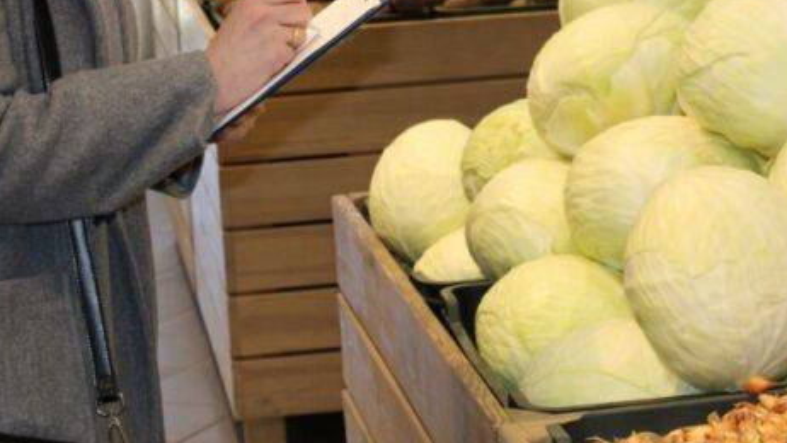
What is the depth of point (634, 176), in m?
2.209
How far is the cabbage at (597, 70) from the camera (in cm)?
244.1
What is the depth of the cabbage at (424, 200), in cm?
267.4
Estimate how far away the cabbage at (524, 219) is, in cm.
234.6
